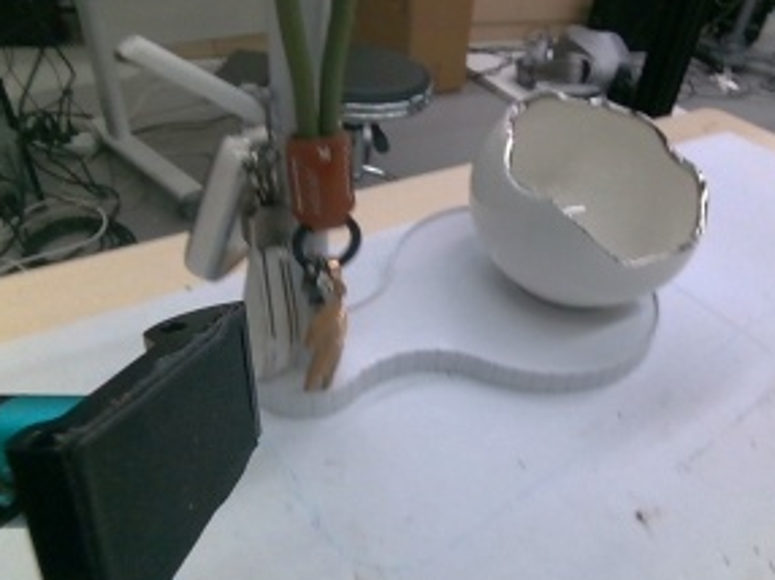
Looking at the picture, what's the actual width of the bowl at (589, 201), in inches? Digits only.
4.9
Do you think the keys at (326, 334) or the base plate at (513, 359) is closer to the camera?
keys
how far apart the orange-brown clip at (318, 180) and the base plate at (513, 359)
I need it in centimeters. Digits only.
14.8
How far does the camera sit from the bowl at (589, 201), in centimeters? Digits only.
38.6
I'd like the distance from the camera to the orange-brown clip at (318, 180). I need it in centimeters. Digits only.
20.6
